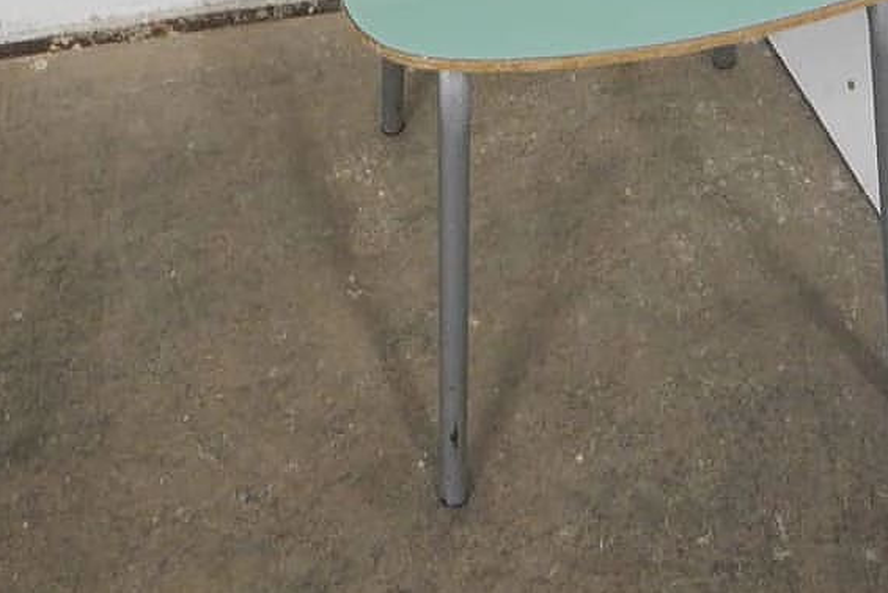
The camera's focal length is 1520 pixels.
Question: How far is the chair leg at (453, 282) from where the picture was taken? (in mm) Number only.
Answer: 1010

